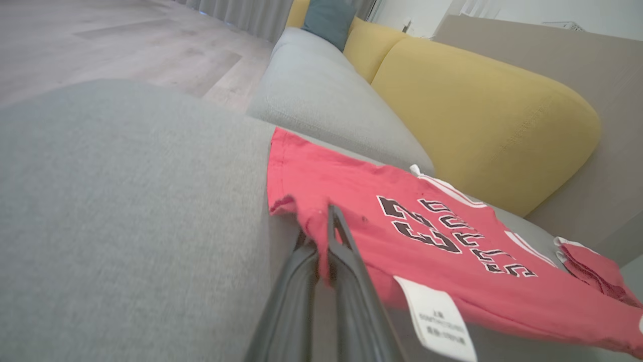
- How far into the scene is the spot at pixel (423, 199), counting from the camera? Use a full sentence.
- From where the picture was taken, the spot at pixel (423, 199) is about 14.5in away.
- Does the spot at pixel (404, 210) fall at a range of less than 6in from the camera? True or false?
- False.
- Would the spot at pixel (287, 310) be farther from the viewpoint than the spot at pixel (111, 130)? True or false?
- False.
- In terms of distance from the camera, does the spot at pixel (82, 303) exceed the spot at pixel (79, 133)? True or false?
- False.
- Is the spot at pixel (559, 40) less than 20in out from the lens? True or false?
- False.
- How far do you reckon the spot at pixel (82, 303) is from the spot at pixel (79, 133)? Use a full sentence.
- The straight-line distance between the spot at pixel (82, 303) and the spot at pixel (79, 133) is 7.1in.
